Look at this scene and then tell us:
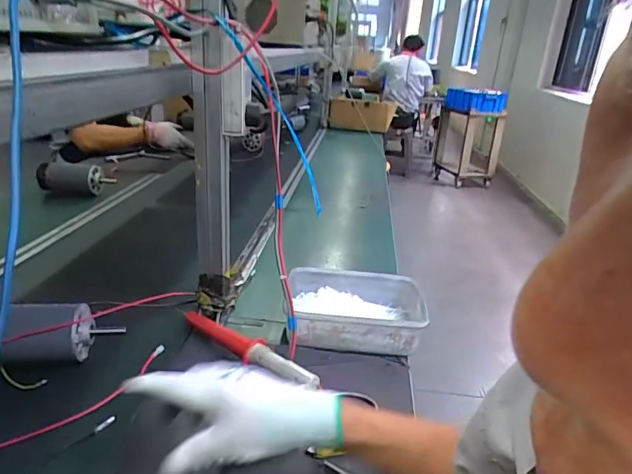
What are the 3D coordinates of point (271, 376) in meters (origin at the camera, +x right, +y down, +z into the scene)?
(-0.042, 0.131, 0.438)

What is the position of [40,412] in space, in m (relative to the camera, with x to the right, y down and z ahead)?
(-0.374, 0.238, 0.633)

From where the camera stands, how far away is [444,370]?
2.027m

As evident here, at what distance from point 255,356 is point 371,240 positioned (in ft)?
2.723

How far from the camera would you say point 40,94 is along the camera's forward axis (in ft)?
1.098

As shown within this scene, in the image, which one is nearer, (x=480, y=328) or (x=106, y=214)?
(x=106, y=214)

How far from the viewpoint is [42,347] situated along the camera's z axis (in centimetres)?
62.9

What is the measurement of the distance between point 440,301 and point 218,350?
1599 mm

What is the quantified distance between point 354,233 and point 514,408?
1096mm

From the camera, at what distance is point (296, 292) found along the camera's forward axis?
2.677 ft

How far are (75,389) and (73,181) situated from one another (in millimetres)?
903

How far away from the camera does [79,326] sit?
2.142 feet

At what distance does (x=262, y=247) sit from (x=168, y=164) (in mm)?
980

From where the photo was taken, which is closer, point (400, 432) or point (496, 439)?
point (496, 439)

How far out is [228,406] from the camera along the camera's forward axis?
0.384 meters

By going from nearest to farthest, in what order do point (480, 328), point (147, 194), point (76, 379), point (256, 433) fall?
1. point (256, 433)
2. point (76, 379)
3. point (147, 194)
4. point (480, 328)

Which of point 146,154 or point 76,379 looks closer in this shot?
point 76,379

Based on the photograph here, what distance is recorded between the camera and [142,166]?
1.813 m

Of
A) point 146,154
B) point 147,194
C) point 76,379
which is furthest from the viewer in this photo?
point 146,154

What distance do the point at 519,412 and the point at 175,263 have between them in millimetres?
813

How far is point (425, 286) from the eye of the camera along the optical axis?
6.989 feet

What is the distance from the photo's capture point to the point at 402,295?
83.2cm

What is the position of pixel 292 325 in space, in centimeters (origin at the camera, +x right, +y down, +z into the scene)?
(-3.4, 12.9, 68.1)
